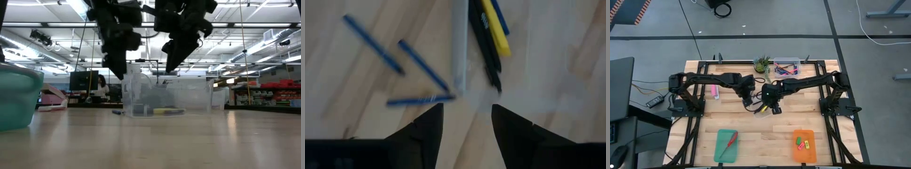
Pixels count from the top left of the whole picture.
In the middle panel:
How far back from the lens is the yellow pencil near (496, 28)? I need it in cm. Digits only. 20.6
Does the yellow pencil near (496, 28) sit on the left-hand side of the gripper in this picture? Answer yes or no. no
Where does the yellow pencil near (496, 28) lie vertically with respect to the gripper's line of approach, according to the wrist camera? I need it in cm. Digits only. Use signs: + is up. 5.9
